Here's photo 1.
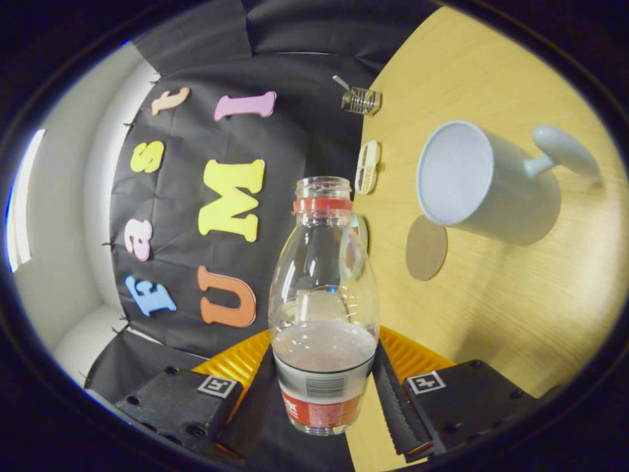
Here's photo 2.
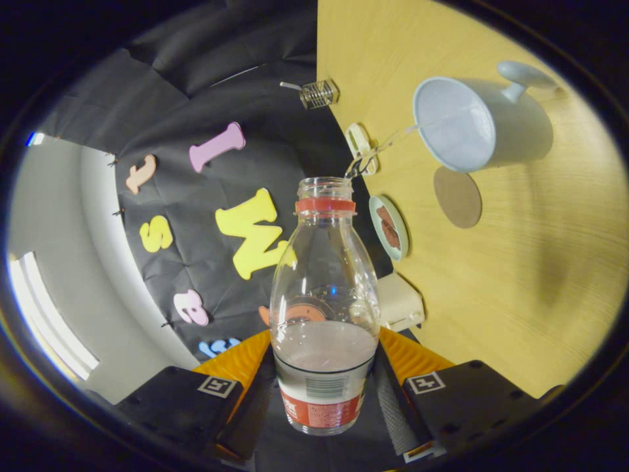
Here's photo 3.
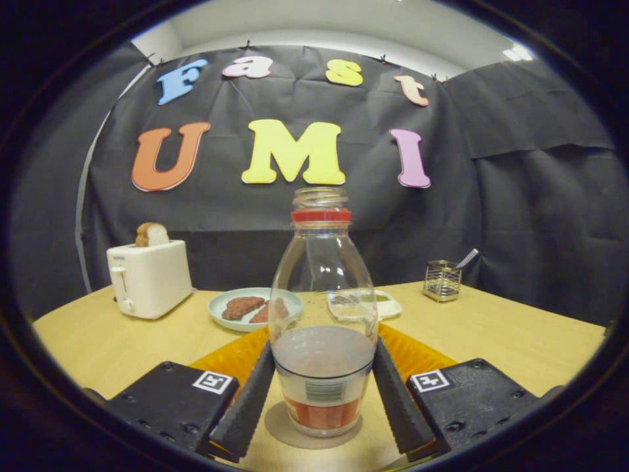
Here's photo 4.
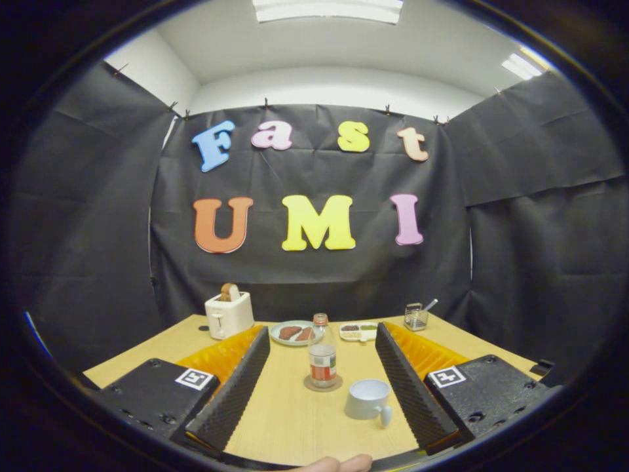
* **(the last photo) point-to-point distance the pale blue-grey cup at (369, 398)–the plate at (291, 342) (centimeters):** 42.2
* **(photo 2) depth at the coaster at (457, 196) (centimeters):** 26.3
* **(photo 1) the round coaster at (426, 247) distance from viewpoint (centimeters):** 28.9
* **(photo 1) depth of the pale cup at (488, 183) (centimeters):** 7.0
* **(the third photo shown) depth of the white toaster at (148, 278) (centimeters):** 30.1
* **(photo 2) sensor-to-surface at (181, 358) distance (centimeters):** 118.1
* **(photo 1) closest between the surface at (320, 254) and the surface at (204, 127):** surface at (320, 254)
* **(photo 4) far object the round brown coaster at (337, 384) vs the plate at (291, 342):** plate
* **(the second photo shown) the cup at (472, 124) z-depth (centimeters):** 7.4
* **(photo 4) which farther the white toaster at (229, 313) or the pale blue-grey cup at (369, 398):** white toaster
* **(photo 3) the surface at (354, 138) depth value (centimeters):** 72.9
